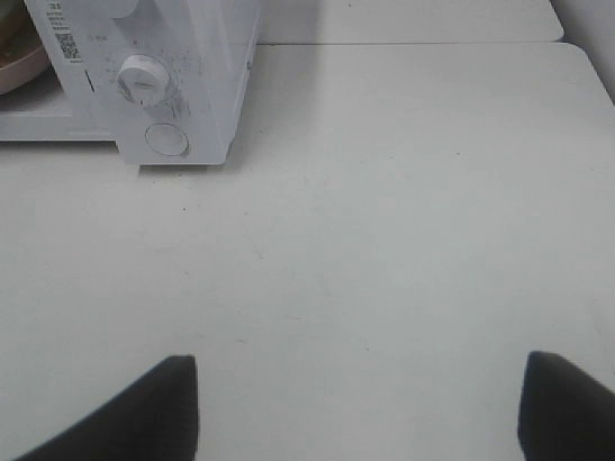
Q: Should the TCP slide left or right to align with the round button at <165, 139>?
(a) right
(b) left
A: (b) left
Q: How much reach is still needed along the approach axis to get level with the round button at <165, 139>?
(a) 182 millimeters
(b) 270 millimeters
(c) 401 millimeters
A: (c) 401 millimeters
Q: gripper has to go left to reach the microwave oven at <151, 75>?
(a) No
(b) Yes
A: (b) Yes
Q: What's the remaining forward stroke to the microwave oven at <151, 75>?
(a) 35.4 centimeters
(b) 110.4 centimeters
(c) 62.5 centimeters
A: (a) 35.4 centimeters
